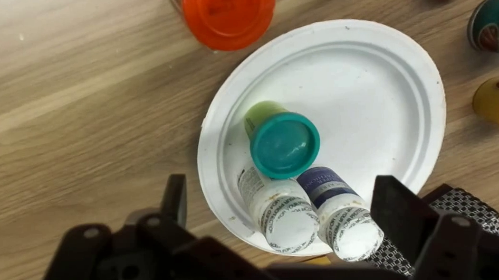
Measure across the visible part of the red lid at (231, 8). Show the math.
Physical size: about 4.3 cm
Endpoints: (182, 8), (273, 8)
Size in the image = 273 - 182 = 91 px
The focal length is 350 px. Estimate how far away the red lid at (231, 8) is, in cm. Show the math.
Distance = focal length * physical size / size in the image = 350 * 4.3 / 91 = 16.5 cm
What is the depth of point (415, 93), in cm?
29.3
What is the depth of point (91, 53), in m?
0.262
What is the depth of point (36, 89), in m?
0.267
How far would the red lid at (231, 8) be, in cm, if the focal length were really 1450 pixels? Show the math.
Distance = focal length * physical size / size in the image = 1450 * 4.3 / 91 = 68.5 cm
